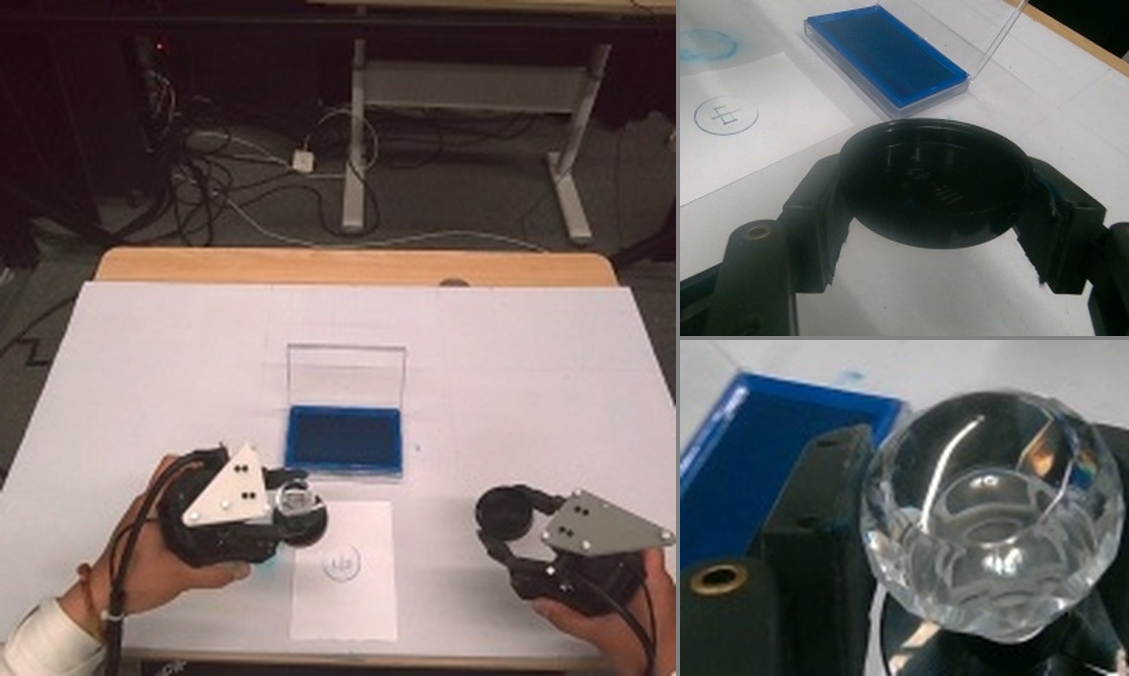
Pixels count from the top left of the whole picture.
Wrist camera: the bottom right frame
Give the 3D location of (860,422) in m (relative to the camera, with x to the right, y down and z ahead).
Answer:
(-0.017, -0.035, 0.261)

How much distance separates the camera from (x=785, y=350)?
1.048 ft

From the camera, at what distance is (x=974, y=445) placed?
0.080 m

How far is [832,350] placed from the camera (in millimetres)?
311

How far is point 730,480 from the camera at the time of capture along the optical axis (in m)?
0.261

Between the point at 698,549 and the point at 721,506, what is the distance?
2.0cm

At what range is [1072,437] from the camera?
0.079m

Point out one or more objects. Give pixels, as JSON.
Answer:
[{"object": "faceted clear stamp", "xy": [994, 532]}]

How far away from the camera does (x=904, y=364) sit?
294 mm

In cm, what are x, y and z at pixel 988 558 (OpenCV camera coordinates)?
(1.1, 0.6, 7.8)

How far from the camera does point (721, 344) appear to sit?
334mm

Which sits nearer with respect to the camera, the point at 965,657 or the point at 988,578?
the point at 988,578

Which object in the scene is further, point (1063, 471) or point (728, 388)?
point (728, 388)

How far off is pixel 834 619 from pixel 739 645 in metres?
0.019

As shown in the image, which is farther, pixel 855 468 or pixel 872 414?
pixel 872 414

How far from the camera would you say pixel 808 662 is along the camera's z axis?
0.085 metres
